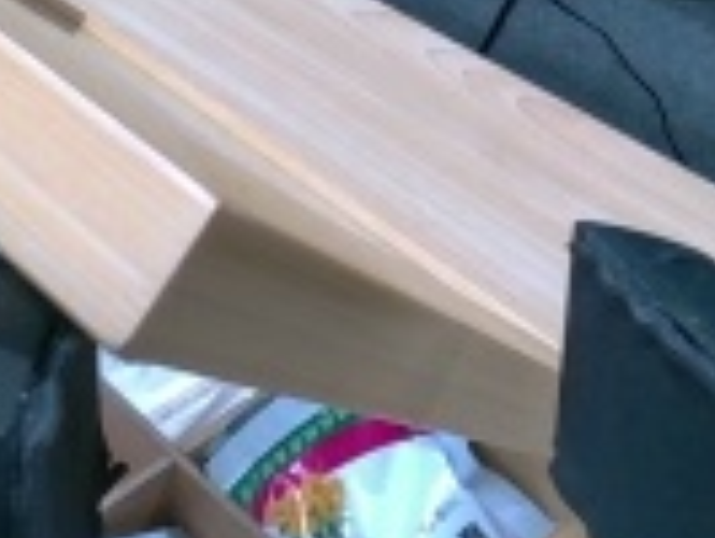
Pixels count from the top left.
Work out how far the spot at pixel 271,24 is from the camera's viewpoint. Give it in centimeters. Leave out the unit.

52.3

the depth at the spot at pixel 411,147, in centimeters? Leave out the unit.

47.2

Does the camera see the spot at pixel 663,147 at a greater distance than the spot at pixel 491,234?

yes

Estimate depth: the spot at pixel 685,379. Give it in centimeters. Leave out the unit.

8.2

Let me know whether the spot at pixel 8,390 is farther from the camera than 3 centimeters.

yes

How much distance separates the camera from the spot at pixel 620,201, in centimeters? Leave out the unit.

46.5

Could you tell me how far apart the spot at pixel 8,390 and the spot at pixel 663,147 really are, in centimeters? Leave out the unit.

158.9

